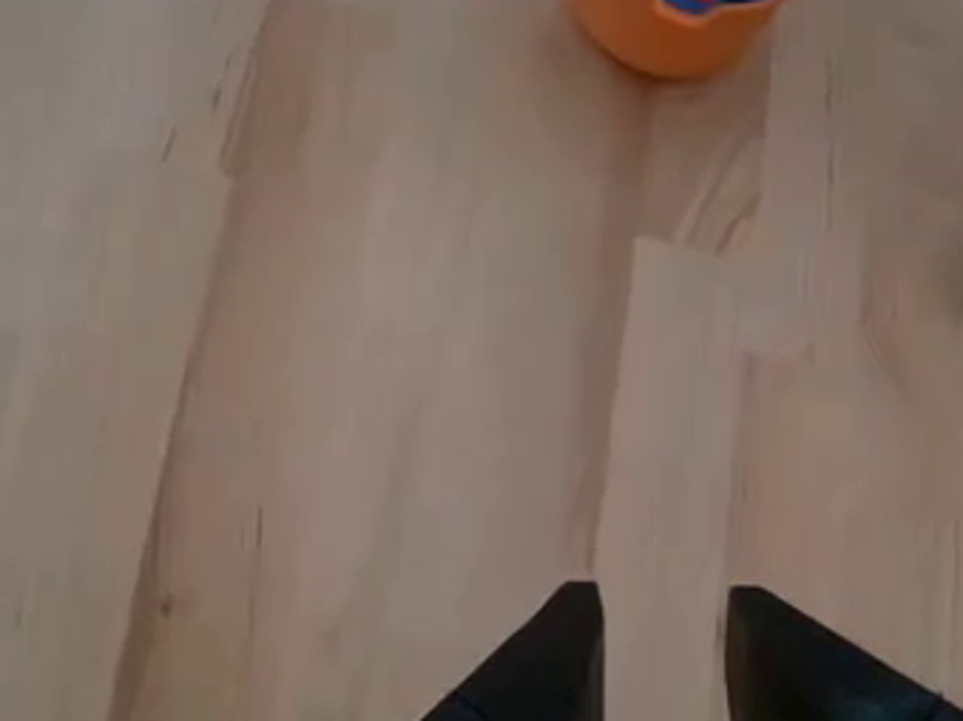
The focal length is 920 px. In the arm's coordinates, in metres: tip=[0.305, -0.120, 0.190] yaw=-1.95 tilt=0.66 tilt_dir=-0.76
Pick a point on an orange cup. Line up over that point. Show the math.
Orange cup: pixel (674, 43)
Going straight down, the gripper lands at: (460, 688)
Offset right in the image ≈ 0.061 m
Offset up in the image ≈ 0.217 m
Image right, in the arm's axes = (cos(yaw), sin(yaw)) = (cos(-1.95), sin(-1.95)) = (-0.370, -0.929)
Image up, in the arm's axes = (-sin(yaw), cos(yaw)) = (0.929, -0.370)
Move = offset right × image right + offset up × image up = 0.061 × (-0.370, -0.929) + 0.217 × (0.929, -0.370) = (0.179, -0.137) m
New position = tip + move = (0.305, -0.120) + (0.179, -0.137) = (0.484, -0.257) m
Distance to move = √(0.179² + (-0.137)²) = 0.225 m
Lined up to begin with (within 0.02 m)? 0.225 ≥ 0.02, so no
